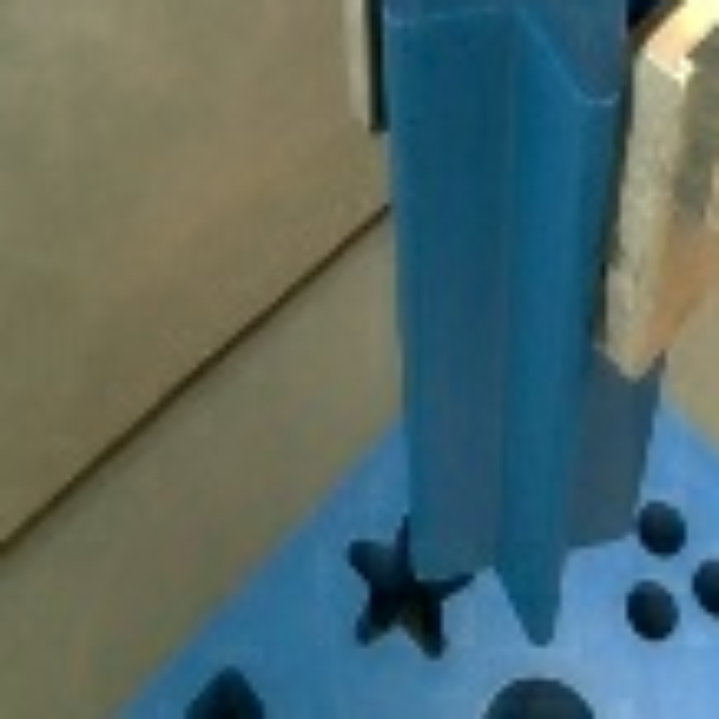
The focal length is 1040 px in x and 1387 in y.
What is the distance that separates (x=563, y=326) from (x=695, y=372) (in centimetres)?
36.9

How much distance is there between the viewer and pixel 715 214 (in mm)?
111

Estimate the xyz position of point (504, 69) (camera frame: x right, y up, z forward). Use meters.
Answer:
(0.017, 0.025, 0.120)

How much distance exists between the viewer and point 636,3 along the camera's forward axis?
0.118 meters

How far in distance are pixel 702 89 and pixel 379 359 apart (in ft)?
1.241

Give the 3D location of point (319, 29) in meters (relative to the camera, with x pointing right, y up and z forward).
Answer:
(-0.018, 0.118, 0.498)

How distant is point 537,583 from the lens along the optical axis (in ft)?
0.541

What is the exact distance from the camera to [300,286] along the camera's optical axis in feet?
1.643

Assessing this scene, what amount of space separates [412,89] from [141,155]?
35.2cm

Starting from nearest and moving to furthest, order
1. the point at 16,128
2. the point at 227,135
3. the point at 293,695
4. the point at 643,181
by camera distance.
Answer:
the point at 643,181
the point at 293,695
the point at 16,128
the point at 227,135

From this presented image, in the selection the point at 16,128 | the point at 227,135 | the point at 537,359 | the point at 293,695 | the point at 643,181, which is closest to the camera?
the point at 643,181

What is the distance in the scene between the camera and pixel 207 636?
359 mm

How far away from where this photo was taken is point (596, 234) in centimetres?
11.8

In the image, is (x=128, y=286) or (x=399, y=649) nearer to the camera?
(x=399, y=649)

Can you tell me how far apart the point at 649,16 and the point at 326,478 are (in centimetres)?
34.5

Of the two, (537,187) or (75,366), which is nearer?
(537,187)

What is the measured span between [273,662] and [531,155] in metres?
0.255

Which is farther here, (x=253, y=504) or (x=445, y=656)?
(x=253, y=504)

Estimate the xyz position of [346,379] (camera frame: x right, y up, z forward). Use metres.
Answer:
(-0.005, -0.007, 0.472)

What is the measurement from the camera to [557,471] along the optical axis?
14.5 centimetres

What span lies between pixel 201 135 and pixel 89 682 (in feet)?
0.600

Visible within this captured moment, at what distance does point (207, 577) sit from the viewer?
425 millimetres

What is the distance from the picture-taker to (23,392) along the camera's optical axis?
17.09 inches
